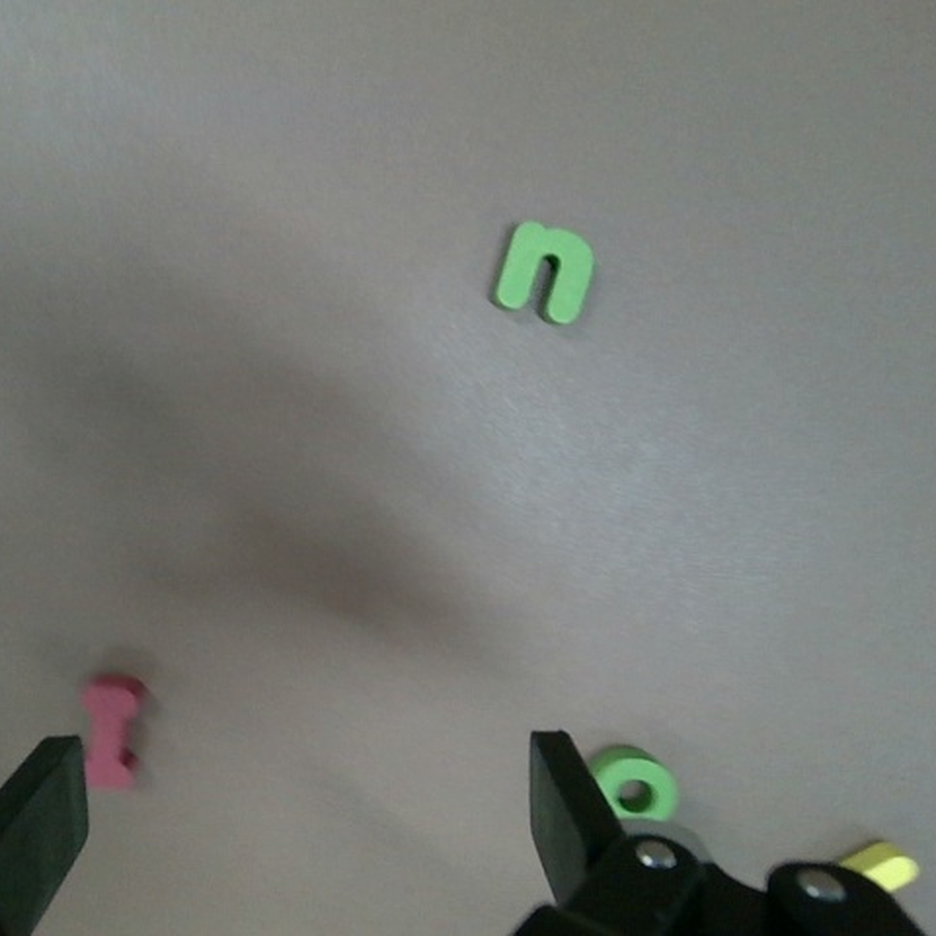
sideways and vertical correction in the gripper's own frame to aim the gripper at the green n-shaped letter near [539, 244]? Move the gripper 2.4 in to the right and 4.6 in up.
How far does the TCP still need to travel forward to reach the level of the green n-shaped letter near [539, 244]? 2.1 in or so.
